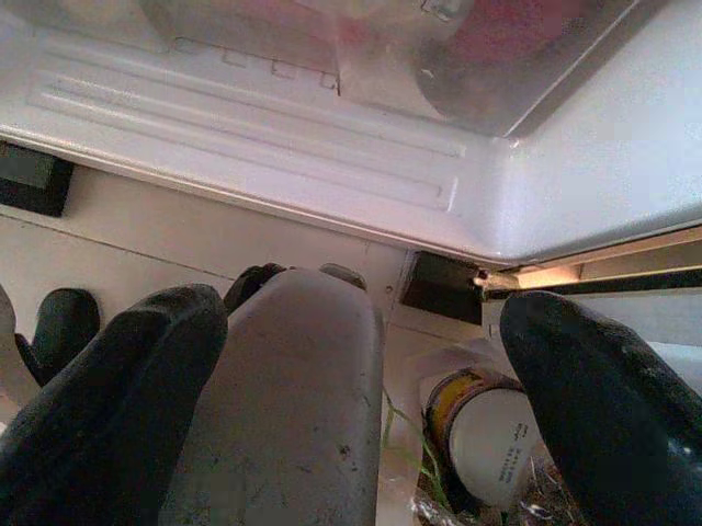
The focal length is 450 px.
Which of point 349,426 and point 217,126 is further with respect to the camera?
point 217,126

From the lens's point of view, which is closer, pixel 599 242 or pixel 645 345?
pixel 645 345

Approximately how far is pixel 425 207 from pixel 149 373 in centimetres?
39.2

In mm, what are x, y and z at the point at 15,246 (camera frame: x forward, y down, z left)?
(571, -15, 431)

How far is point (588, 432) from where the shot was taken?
0.07m

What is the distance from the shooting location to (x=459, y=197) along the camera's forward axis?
0.44m

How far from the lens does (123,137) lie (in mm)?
449

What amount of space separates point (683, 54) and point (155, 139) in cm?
43.2

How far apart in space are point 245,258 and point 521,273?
0.32 meters

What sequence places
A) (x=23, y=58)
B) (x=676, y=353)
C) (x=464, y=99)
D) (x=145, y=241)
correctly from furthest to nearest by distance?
1. (x=145, y=241)
2. (x=23, y=58)
3. (x=464, y=99)
4. (x=676, y=353)

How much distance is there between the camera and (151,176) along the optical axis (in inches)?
18.54

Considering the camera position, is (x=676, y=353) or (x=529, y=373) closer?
(x=529, y=373)

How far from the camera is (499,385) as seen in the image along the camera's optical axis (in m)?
0.36

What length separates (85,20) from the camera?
45.0cm

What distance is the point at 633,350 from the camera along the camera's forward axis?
0.224 ft

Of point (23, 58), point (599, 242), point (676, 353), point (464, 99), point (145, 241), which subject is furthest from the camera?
point (145, 241)

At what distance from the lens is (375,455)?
0.11 m

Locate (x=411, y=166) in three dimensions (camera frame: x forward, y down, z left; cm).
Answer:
(44.2, -9.1, -6.0)

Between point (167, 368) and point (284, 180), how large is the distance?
0.38 m

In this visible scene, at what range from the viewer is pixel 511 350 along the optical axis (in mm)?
103

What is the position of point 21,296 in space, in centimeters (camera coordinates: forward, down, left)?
(56.7, 5.0, 42.1)

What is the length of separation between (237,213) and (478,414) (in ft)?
1.16

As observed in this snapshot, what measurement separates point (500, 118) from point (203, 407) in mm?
384
